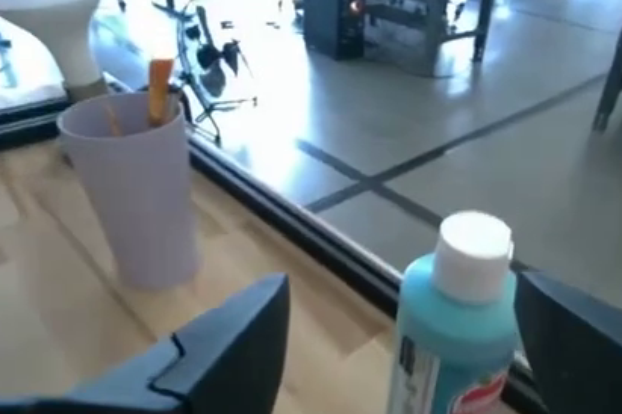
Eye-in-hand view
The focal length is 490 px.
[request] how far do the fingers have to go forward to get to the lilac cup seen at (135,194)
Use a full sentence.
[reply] Looking down the gripper's axis, the fingertips are behind the lilac cup seen at (135,194) by 20.5 centimetres.
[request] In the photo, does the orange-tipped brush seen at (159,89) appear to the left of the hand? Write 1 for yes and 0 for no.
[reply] 1
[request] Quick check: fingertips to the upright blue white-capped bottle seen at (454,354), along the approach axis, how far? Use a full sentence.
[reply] The upright blue white-capped bottle seen at (454,354) lies ahead of the gripper tips, along the gripper axis, by 5.4 centimetres.
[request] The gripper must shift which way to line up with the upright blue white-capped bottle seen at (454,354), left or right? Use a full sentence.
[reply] To line up with the upright blue white-capped bottle seen at (454,354), the gripper must shift right.
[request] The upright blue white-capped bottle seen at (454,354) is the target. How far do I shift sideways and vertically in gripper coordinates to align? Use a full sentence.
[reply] To center the upright blue white-capped bottle seen at (454,354) on the tool axis, the gripper moves 2.1 centimetres right and 5.6 centimetres down.
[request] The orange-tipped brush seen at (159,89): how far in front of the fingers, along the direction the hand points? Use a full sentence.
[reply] Looking down the gripper's axis, the fingertips are behind the orange-tipped brush seen at (159,89) by 21.0 centimetres.
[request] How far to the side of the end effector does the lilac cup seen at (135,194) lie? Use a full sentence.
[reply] Laterally, the lilac cup seen at (135,194) lies away from the gripper tips by 16.2 centimetres left.
